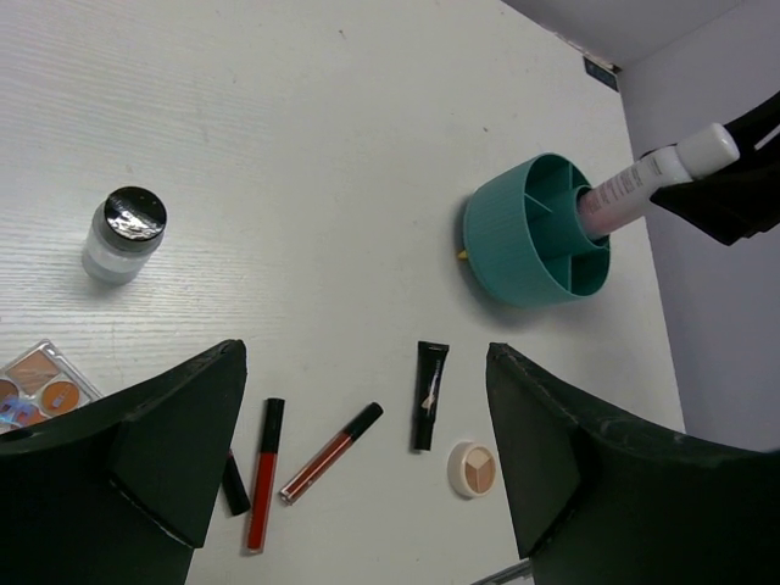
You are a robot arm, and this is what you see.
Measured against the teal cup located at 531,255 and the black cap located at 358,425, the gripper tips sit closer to the black cap.
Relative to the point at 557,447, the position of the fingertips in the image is higher.
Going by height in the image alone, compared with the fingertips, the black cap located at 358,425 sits lower.
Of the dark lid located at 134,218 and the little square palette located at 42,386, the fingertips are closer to the dark lid.
